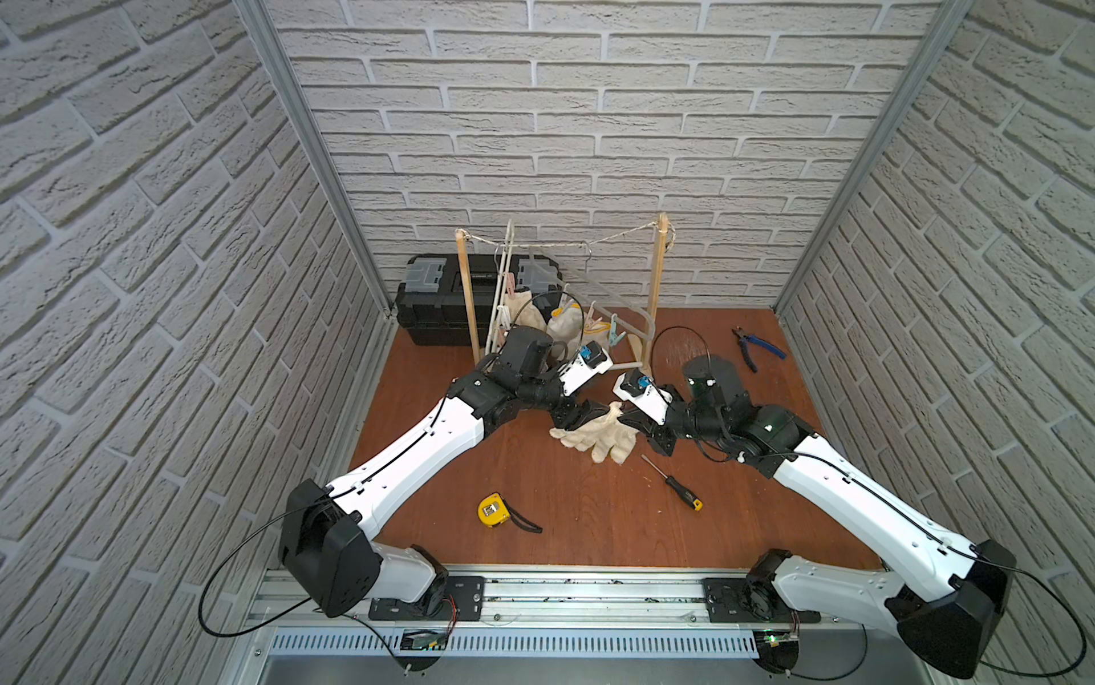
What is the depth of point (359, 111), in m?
0.85
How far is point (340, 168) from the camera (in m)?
0.95
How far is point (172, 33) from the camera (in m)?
0.57
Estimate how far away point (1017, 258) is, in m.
0.61
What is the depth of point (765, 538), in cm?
83.2
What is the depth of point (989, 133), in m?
0.65
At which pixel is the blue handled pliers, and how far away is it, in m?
(745, 339), 1.147 m
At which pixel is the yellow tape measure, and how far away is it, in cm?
(493, 509), 83.2 cm
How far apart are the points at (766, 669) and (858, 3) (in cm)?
114.6
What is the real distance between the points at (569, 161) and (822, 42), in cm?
51.2
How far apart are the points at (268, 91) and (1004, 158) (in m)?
1.25
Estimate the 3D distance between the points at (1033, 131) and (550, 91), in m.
0.76
